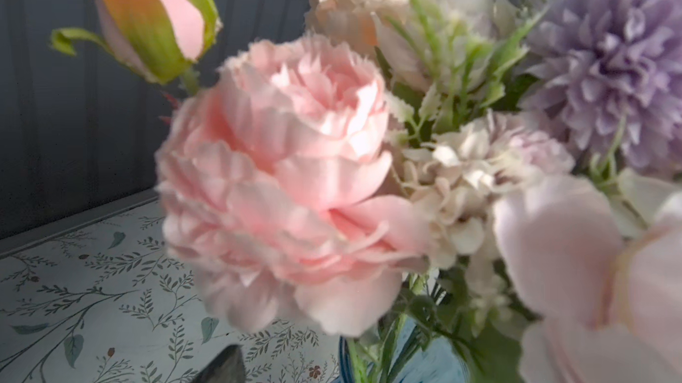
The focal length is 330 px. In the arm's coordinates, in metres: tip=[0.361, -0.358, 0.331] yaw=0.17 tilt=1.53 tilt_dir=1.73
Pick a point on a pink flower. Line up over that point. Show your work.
Pink flower: at (271, 161)
Spot straight below the gripper: (379, 363)
Gap right in the image ≈ -0.042 m
Gap up in the image ≈ 0.002 m
Image right, in the arm's axes = (cos(yaw), sin(yaw)) = (cos(0.17), sin(0.17)) = (0.986, 0.169)
Image up, in the arm's axes = (-sin(yaw), cos(yaw)) = (-0.169, 0.986)
Move = gap right × image right + gap up × image up = -0.042 × (0.986, 0.169) + 0.002 × (-0.169, 0.986) = (-0.042, -0.005) m
Target = tip + move = (0.361, -0.358) + (-0.042, -0.005) = (0.319, -0.363) m
Distance to move = √((-0.042)² + (-0.005)²) = 0.042 m
Lined up before moving (within 0.02 m)? 0.042 ≥ 0.02, so no
